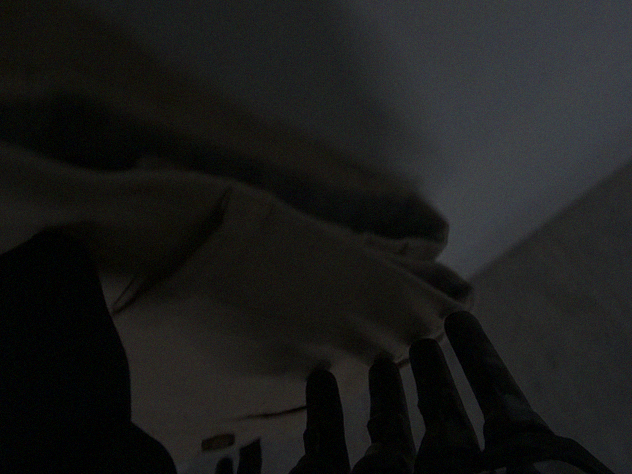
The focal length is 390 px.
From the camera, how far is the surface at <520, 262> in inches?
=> 21.4
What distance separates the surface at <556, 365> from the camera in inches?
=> 20.0
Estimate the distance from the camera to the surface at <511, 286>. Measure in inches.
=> 21.6
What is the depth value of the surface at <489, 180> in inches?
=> 11.2
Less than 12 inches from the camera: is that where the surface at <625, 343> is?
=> no
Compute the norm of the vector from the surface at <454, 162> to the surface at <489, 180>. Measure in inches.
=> 1.9
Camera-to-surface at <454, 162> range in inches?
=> 10.0
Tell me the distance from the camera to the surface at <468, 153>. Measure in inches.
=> 9.9
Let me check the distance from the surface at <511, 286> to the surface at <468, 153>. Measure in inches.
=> 14.6
